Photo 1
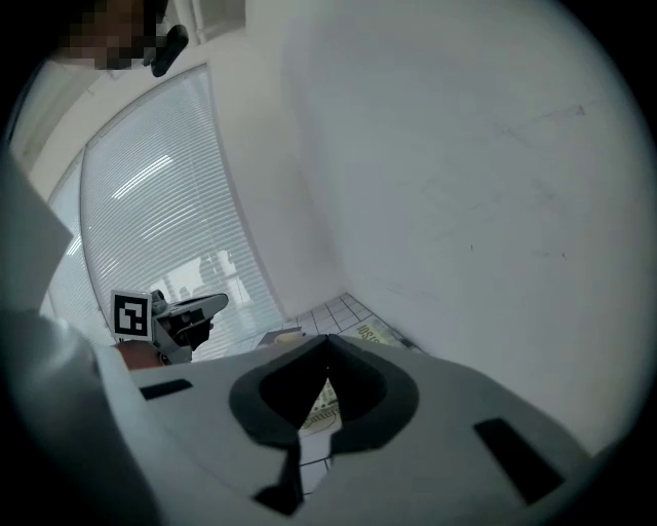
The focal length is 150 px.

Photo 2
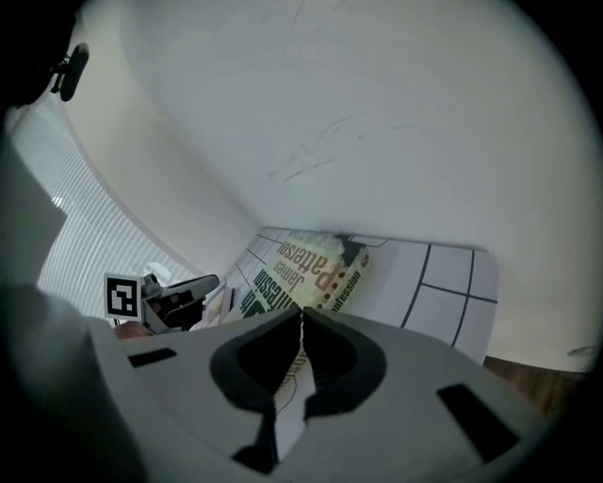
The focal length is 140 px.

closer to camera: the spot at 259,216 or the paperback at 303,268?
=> the paperback at 303,268
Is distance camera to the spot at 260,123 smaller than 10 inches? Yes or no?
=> yes
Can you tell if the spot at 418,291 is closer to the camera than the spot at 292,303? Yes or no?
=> yes
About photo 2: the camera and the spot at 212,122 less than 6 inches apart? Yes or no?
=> no
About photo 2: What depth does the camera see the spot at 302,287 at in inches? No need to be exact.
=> 8 inches
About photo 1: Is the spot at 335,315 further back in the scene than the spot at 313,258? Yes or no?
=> no
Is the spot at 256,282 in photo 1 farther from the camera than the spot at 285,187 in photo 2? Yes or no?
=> yes
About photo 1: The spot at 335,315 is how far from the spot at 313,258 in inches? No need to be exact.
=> 10 inches
